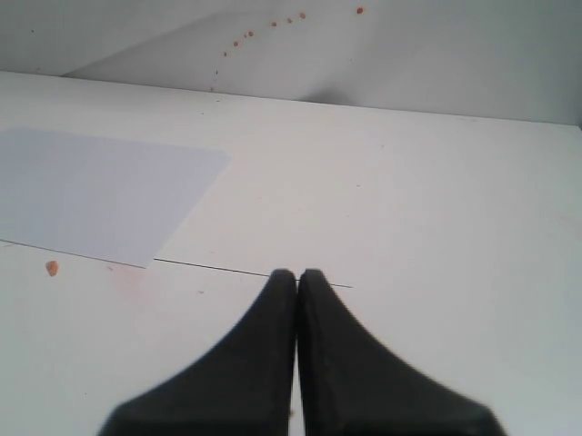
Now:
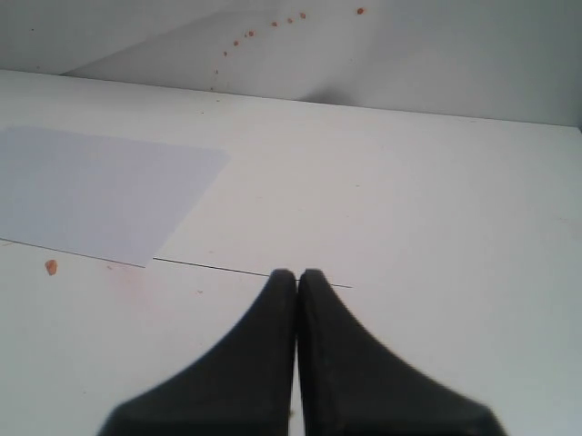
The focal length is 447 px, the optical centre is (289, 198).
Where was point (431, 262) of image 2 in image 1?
[431, 261]
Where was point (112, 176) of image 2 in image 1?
[112, 177]
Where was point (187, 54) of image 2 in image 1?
[187, 54]
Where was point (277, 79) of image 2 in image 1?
[277, 79]
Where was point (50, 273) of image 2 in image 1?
[51, 274]
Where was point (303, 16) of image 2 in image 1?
[302, 16]
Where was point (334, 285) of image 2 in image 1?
[334, 285]
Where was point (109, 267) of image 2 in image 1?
[109, 268]
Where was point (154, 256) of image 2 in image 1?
[155, 257]
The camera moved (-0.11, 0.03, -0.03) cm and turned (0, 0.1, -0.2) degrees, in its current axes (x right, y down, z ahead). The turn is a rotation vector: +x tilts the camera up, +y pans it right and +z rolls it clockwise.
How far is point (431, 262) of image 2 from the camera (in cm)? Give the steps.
Same point in image 1: (431, 261)
Lens distortion: small
With the camera's turn undone = (431, 261) rotated by (0, -0.1, 0.2) degrees = (430, 261)
Disparity in x = 430 - 431 = -1 px, too small to triangulate
Depth by eye ~ 39.5 cm
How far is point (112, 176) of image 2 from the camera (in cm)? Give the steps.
Same point in image 1: (112, 177)
Lens distortion: small
With the camera's turn undone = (112, 177) rotated by (0, -0.1, 0.2) degrees = (111, 176)
Disparity in x = 111 - 112 = -1 px, too small to triangulate
Depth by eye ~ 49.5 cm
